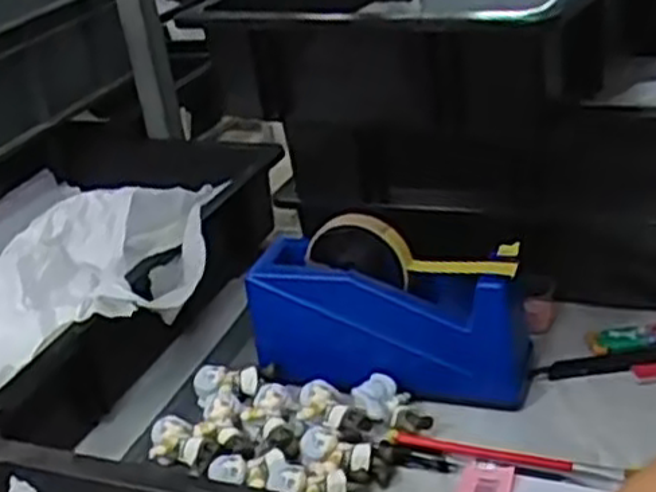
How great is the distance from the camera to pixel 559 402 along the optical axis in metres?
0.605

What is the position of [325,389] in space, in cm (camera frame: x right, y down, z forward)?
(-0.1, 10.1, 62.7)

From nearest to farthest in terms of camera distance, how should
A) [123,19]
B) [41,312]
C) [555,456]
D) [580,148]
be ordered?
[555,456] → [580,148] → [41,312] → [123,19]

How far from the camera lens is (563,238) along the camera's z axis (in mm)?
638

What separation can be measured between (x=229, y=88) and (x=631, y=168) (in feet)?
1.045

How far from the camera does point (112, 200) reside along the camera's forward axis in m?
0.707

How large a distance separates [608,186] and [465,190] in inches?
4.12

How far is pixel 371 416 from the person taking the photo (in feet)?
1.996

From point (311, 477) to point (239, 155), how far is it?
0.382 metres

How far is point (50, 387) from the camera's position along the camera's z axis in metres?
0.625

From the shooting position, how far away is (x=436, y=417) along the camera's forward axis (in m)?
0.609

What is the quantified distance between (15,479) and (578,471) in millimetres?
338

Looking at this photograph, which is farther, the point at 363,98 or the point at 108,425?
the point at 108,425

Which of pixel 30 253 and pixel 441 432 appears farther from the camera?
pixel 30 253

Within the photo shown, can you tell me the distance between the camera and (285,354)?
659mm

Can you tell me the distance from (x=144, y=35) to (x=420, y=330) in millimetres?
464

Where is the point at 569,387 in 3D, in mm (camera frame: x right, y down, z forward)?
(166, 98, 614)

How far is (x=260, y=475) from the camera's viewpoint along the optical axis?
22.65 inches

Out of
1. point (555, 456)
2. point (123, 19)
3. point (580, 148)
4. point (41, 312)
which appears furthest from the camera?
point (123, 19)

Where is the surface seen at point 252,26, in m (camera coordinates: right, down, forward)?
(-0.053, -0.153, 0.616)

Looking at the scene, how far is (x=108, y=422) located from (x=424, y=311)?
0.260 meters

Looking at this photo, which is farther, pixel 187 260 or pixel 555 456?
pixel 187 260

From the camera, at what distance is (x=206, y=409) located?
0.643 metres
